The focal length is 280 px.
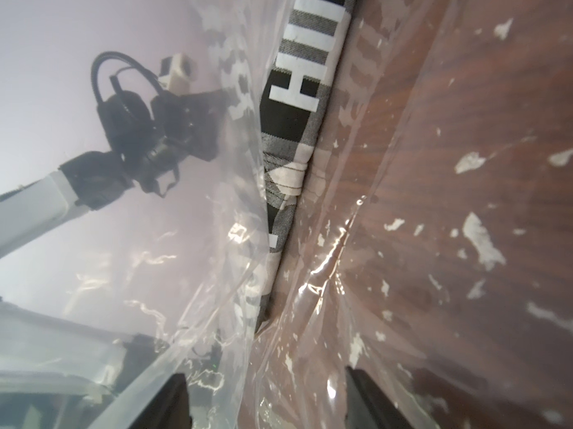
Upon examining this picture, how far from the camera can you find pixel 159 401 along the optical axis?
0.246 feet

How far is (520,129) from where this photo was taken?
0.259ft

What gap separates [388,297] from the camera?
105 millimetres

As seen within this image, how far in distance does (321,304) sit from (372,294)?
3.6 cm

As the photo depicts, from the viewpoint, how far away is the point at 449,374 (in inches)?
3.17

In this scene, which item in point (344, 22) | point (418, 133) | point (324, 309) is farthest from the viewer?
point (344, 22)

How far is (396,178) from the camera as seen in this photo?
113 mm

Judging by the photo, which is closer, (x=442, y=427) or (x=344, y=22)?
(x=442, y=427)

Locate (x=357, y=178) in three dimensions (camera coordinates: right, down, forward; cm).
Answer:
(3.1, -1.5, 13.7)

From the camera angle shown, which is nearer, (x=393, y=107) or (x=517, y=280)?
(x=517, y=280)

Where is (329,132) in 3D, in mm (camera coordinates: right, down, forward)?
(24, -45, 174)

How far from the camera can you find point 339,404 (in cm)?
11.5

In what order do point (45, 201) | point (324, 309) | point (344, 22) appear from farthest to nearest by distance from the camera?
1. point (45, 201)
2. point (344, 22)
3. point (324, 309)

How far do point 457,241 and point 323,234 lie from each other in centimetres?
7.6

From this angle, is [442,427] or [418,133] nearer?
[442,427]

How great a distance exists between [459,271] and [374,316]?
0.034 m

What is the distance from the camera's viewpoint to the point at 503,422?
0.068m

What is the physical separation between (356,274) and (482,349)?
53 millimetres

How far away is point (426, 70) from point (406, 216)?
4.9cm

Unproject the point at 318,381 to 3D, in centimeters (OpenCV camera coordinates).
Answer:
(1.4, 7.3, 13.2)

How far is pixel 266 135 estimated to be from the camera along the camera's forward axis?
0.670 feet

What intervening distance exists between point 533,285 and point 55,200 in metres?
0.361

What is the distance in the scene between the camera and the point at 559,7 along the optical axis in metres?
0.076
